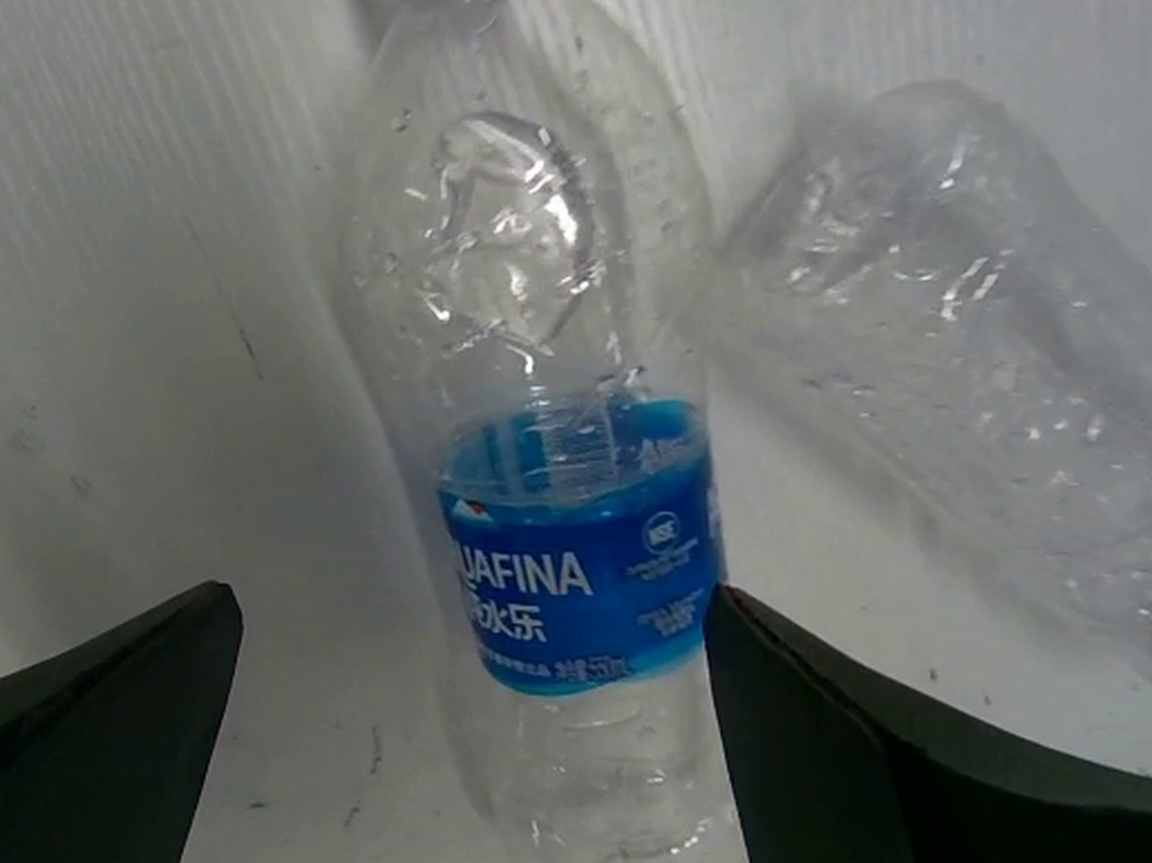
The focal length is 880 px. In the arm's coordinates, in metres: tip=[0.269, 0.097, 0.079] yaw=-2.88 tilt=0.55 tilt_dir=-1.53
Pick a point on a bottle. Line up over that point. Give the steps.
Bottle: pixel (529, 226)
Going straight down, the gripper lands at: (458, 551)
Error right in the image ≈ 0.021 m
Error up in the image ≈ 0.059 m
Image right, in the arm's axes = (cos(yaw), sin(yaw)) = (cos(-2.88), sin(-2.88)) = (-0.966, -0.259)
Image up, in the arm's axes = (-sin(yaw), cos(yaw)) = (0.259, -0.966)
Move = error right × image right + error up × image up = 0.021 × (-0.966, -0.259) + 0.059 × (0.259, -0.966) = (-0.005, -0.062) m
New position = tip + move = (0.269, 0.097) + (-0.005, -0.062) = (0.264, 0.035) m
Distance to move = √((-0.005)² + (-0.062)²) = 0.062 m
Lined up already (within 0.02 m)? 0.062 ≥ 0.02, so no
